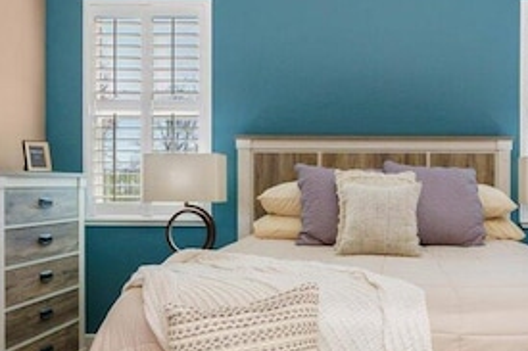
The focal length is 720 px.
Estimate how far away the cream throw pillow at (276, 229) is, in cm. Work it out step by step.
Endpoints: (252, 227), (301, 229)
Physical span: about 26.3 cm
Span in pixels = sqrt((301 - 252)^2 + (229 - 227)^2) = 49 px
Distance from the camera = focal length * physical span / span in pixels = 720 * 26.3 / 49 = 386.4 cm
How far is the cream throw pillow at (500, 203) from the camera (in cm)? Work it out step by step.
Endpoints: (481, 204), (517, 204)
Physical span: about 20.0 cm
Span in pixels = 517 - 481 = 36 px
Distance from the camera = focal length * physical span / span in pixels = 720 * 20.0 / 36 = 400.0 cm
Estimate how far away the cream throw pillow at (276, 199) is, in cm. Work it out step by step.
Endpoints: (256, 199), (301, 199)
Physical span: about 24.7 cm
Span in pixels = 301 - 256 = 45 px
Distance from the camera = focal length * physical span / span in pixels = 720 * 24.7 / 45 = 395.2 cm
